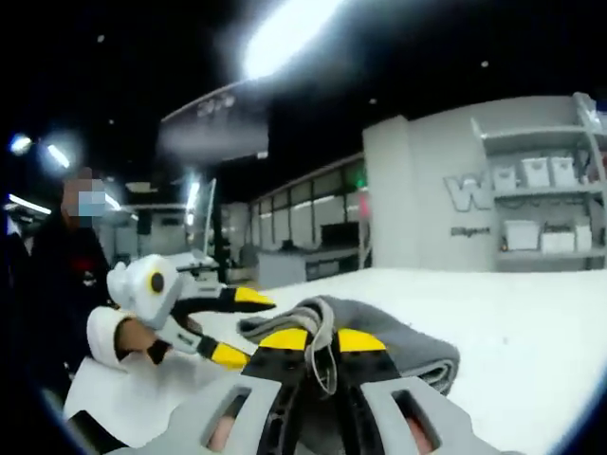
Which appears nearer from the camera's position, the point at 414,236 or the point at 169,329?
the point at 169,329

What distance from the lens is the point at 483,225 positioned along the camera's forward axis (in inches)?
68.69

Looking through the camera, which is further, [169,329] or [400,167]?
[400,167]

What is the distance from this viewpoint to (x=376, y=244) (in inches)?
105.43

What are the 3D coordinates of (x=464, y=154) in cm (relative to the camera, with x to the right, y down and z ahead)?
(184.4, -102.8, 184.5)

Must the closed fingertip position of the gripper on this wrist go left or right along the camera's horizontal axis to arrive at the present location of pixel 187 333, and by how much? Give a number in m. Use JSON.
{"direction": "left", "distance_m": 0.153}

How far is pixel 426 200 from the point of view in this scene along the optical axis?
231.0 cm

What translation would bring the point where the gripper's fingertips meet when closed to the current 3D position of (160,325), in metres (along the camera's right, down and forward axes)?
(-0.191, 0.048, 0.038)

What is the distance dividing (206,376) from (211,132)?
2.299ft

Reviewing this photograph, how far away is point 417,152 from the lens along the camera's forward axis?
2.331 meters

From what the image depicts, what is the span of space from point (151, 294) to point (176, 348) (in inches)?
2.57

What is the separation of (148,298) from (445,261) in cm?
269.2

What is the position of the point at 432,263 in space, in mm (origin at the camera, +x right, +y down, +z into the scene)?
(1501, 349, 2258)

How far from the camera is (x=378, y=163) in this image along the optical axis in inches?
102.81

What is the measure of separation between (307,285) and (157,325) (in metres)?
0.629

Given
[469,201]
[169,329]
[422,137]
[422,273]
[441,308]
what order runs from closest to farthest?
1. [169,329]
2. [441,308]
3. [422,273]
4. [469,201]
5. [422,137]

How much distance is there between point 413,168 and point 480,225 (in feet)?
3.740

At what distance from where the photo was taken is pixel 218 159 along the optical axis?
1.865 feet

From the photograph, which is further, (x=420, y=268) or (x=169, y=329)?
(x=420, y=268)

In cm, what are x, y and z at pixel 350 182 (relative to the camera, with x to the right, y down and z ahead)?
(66.8, -104.1, 373.4)

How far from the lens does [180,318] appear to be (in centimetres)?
20.0

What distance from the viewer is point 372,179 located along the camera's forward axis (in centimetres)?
270.0

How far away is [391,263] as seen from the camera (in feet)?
8.354

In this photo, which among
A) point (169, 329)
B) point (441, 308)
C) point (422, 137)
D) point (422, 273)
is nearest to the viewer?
point (169, 329)

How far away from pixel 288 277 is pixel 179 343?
7.299 ft

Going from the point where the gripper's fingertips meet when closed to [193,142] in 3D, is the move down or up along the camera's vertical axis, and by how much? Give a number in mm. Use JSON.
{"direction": "up", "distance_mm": 404}

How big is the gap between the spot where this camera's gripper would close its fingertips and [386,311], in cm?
37.0
